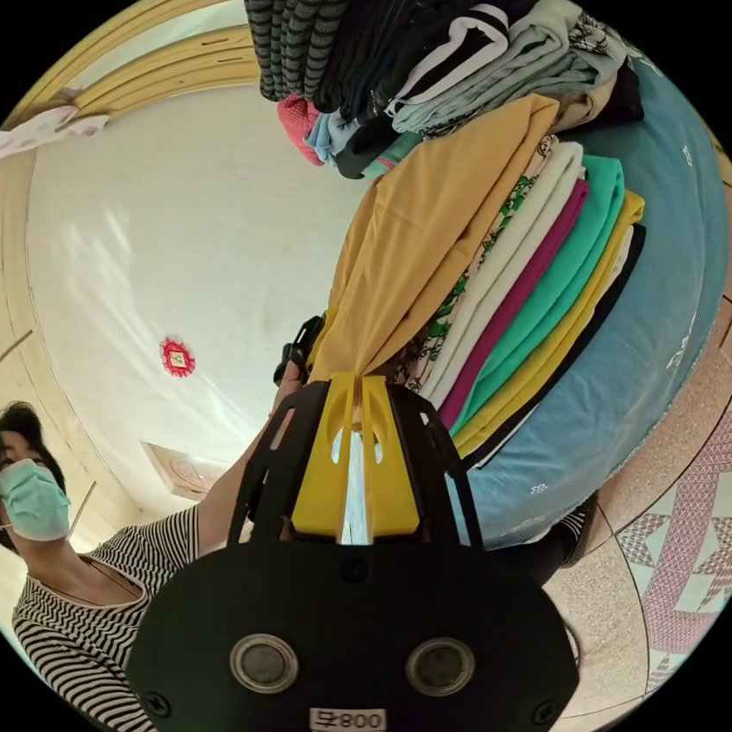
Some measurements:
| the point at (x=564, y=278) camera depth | 11.1 cm. |
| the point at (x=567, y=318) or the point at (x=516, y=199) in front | The point at (x=516, y=199). |
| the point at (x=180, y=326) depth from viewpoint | 80.2 cm. |
